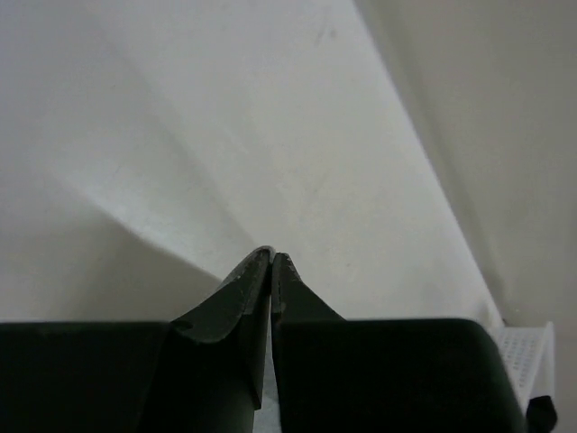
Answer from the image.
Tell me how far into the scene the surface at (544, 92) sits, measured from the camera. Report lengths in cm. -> 35.0
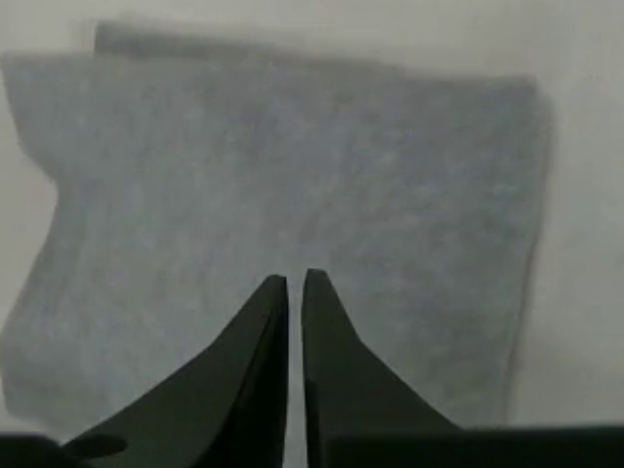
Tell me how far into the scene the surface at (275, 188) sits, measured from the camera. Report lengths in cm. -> 27.1
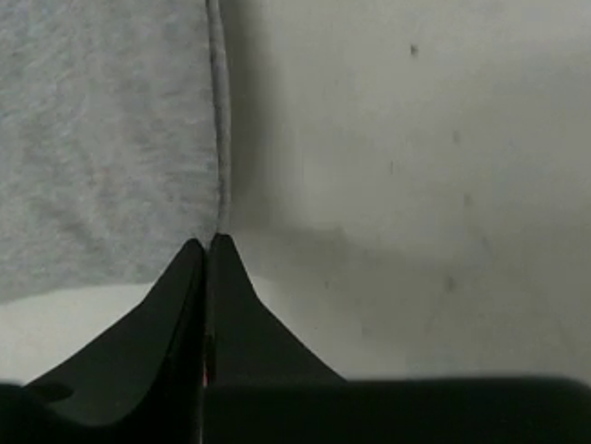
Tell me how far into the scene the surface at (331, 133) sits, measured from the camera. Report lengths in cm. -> 15.7
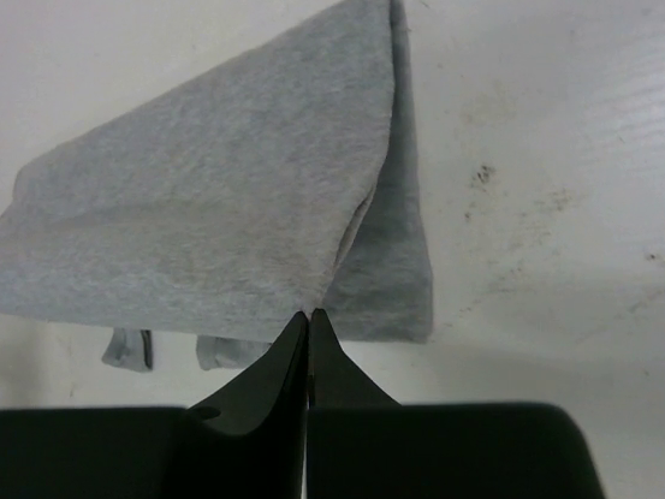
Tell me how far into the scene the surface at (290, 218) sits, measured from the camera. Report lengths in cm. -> 24.4
